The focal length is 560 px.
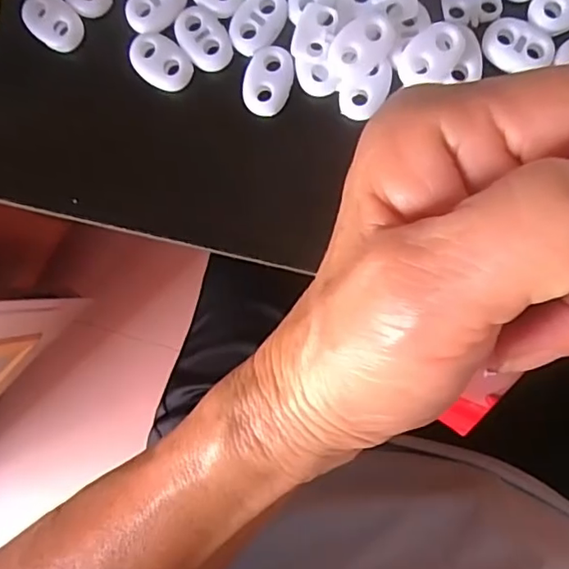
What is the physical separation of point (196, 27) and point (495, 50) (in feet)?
0.322

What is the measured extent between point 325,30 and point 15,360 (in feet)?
2.501

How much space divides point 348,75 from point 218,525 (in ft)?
0.473

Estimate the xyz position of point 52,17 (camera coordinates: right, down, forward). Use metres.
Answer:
(-0.080, -0.091, 0.192)

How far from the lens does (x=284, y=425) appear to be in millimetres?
145

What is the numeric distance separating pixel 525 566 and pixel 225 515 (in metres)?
0.137

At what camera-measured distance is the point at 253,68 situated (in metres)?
0.185

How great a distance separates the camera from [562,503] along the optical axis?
0.956ft

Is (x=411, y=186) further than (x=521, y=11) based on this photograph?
No

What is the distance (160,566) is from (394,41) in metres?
0.177

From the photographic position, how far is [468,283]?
0.097 meters

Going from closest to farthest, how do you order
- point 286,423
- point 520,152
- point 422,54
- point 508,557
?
point 520,152 → point 286,423 → point 422,54 → point 508,557

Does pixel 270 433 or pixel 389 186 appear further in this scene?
pixel 270 433

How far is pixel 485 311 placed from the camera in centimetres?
9.8

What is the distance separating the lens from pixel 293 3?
18.4cm

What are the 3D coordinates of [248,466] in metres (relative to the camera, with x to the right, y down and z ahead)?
(-0.010, 0.049, 0.152)

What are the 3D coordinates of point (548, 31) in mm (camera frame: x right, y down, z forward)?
(83, -80, 177)

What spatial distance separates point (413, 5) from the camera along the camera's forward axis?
178mm

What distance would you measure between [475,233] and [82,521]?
0.150m

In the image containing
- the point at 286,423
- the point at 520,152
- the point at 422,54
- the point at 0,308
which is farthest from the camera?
the point at 0,308

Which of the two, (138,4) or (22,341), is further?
(22,341)

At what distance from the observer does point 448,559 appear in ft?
0.758

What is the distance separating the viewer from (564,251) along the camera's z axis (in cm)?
9.1
